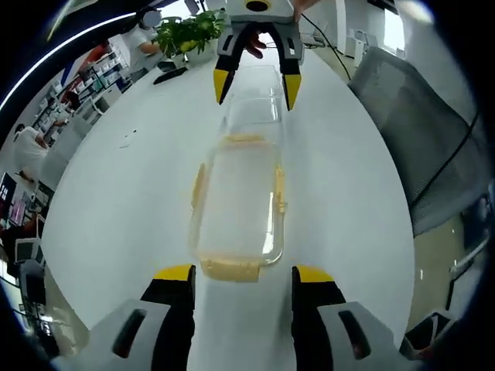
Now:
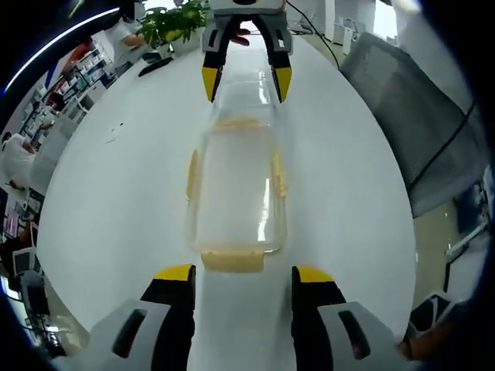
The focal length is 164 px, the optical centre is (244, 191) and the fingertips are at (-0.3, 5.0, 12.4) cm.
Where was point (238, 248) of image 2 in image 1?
[237, 259]
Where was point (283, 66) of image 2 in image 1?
[293, 73]
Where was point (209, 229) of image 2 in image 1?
[211, 240]
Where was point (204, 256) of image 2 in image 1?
[204, 264]
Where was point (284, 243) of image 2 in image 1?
[281, 256]
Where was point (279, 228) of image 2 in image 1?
[277, 242]
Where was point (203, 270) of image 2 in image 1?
[204, 276]
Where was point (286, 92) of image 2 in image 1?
[294, 99]
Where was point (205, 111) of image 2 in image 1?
[215, 122]
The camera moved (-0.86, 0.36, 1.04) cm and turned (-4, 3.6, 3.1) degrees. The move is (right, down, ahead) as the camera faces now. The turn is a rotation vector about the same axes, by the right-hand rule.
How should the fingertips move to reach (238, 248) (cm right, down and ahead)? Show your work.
Match in image 1: (237, 259)
Lens distortion: small
With the camera's turn undone = (237, 259) rotated by (4, -3.6, -3.1) degrees = (230, 247)
Shift in x = 230 - 238 = -8 px, too small to triangulate
Estimated depth ≈ 16.3 cm
Right of the camera ≈ -0.6 cm
Down from the camera ≈ 5.9 cm
Offset = (right, down, depth) - fingertips = (-0.6, 5.9, 16.3) - (-0.3, 5.0, 12.4) = (-0.3, 0.9, 3.9) cm
Would closing now pinch that exact spot? no
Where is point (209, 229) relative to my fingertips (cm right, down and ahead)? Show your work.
Match in image 1: (211, 240)
Lens distortion: small
With the camera's turn undone = (211, 240) rotated by (4, -3.6, -3.1) degrees = (203, 230)
Shift in x = 203 - 209 = -6 px, too small to triangulate
Estimated depth ≈ 17.6 cm
Right of the camera ≈ -3.9 cm
Down from the camera ≈ 4.2 cm
Offset = (right, down, depth) - fingertips = (-3.9, 4.2, 17.6) - (-0.3, 5.0, 12.4) = (-3.6, -0.8, 5.2) cm
Would closing now pinch that exact spot? no
